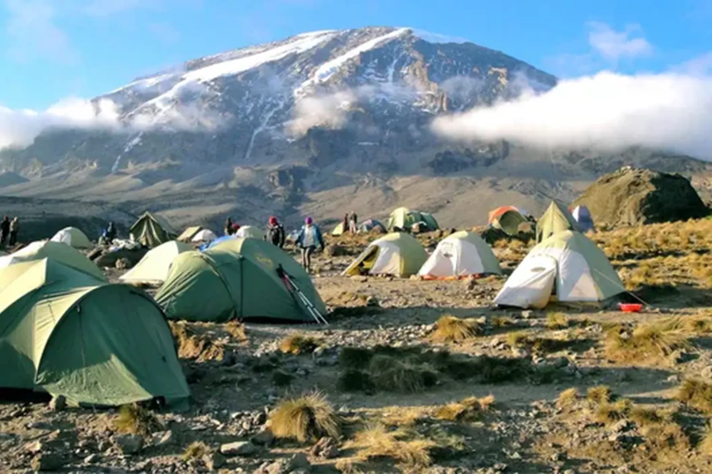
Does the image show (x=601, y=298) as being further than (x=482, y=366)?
Yes

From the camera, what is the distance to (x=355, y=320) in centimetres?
1612

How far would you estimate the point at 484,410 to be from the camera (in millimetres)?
9188

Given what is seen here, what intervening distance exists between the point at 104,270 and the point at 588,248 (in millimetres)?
18852

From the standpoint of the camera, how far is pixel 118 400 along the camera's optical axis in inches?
359

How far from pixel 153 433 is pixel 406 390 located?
3806 mm

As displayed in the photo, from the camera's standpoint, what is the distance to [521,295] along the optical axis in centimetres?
1625

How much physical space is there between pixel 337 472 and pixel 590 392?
4134 millimetres

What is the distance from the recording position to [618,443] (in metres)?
7.98

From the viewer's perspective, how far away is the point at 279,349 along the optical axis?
12.8 meters

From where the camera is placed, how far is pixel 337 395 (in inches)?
407

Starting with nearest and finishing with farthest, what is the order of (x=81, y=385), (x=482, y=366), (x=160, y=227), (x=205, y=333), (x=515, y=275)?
1. (x=81, y=385)
2. (x=482, y=366)
3. (x=205, y=333)
4. (x=515, y=275)
5. (x=160, y=227)

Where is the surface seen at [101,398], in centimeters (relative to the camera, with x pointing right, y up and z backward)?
(-346, -220, -920)

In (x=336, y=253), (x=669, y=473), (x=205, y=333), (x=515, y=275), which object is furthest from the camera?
(x=336, y=253)

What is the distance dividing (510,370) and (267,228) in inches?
836

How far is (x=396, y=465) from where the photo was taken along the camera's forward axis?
754 centimetres

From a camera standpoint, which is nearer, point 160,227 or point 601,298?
point 601,298

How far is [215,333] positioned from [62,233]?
32.6 m

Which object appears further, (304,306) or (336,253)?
(336,253)

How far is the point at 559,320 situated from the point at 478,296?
4.54 m

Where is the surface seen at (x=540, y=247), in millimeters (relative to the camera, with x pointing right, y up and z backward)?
(4713, -260, -17266)

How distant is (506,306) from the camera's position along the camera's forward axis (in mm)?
16484

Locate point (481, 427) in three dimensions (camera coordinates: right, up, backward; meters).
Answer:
(1.61, -2.45, -8.70)
